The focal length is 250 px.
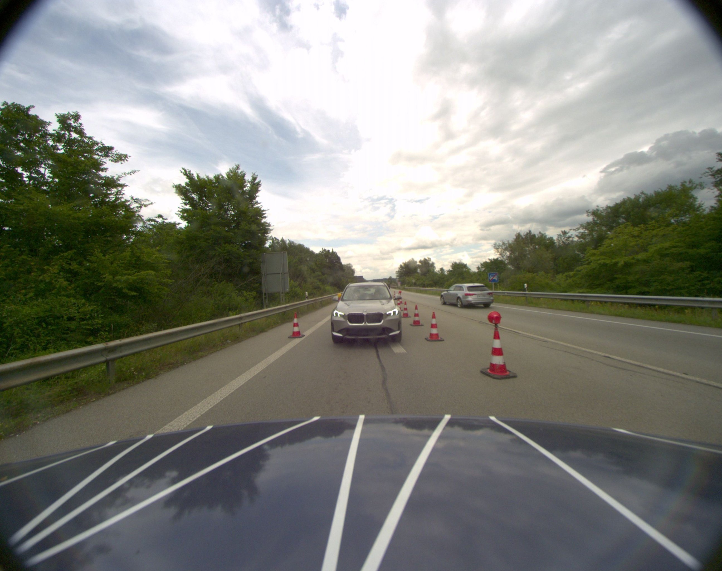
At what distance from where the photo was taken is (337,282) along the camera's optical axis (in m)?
49.0

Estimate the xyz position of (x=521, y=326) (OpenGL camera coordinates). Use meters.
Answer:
(5.69, -1.36, -9.06)

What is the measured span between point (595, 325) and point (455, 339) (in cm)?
553

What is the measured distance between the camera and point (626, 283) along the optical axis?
1341 cm

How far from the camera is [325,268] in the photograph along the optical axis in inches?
1894

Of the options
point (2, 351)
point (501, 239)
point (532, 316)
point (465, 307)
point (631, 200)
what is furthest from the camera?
point (631, 200)

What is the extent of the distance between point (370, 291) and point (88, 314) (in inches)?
273

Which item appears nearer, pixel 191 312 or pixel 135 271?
pixel 135 271

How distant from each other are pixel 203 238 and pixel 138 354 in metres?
10.5

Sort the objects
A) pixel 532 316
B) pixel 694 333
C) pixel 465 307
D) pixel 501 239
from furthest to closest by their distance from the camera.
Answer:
pixel 501 239
pixel 465 307
pixel 532 316
pixel 694 333

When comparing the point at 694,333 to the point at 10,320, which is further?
the point at 694,333

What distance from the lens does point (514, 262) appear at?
145ft

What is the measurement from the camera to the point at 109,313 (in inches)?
261

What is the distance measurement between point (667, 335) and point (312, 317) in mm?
13106

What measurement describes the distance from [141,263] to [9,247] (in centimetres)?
258

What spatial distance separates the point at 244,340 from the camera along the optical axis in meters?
7.98

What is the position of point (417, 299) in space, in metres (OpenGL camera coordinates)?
(5.50, -1.10, -25.53)

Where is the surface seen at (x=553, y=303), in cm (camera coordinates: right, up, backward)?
(1050, -84, -1390)

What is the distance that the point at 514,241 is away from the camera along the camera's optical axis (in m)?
47.1

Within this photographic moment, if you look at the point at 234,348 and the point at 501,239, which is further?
the point at 501,239

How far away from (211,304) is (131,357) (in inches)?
294

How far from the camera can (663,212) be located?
15.7m

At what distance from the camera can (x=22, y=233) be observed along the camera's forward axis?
629 cm
